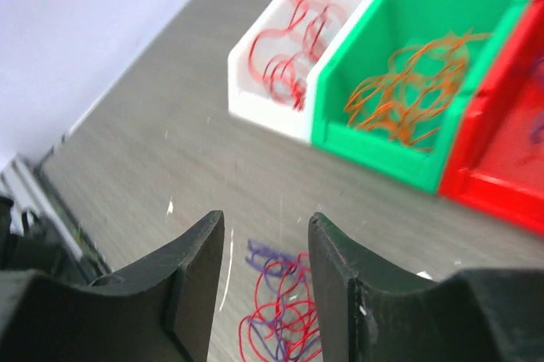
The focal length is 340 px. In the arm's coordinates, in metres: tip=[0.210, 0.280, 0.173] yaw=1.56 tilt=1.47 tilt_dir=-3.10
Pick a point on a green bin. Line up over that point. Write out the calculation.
Green bin: pixel (412, 16)
Spot straight below the gripper: (348, 300)
Error right in the image ≈ 0.108 m
Error up in the image ≈ 0.255 m
Image right, in the arm's axes = (cos(yaw), sin(yaw)) = (cos(1.56), sin(1.56)) = (0.011, 1.000)
Image up, in the arm's axes = (-sin(yaw), cos(yaw)) = (-1.000, 0.011)
Move = error right × image right + error up × image up = 0.108 × (0.011, 1.000) + 0.255 × (-1.000, 0.011) = (-0.254, 0.111) m
New position = tip + move = (0.210, 0.280) + (-0.254, 0.111) = (-0.044, 0.391) m
Distance to move = √((-0.254)² + 0.111²) = 0.277 m
Lined up to begin with (within 0.02 m)? 0.277 ≥ 0.02, so no
